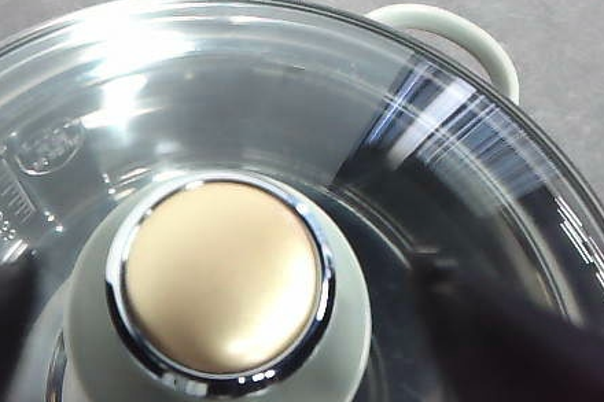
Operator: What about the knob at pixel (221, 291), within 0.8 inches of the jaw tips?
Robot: Yes.
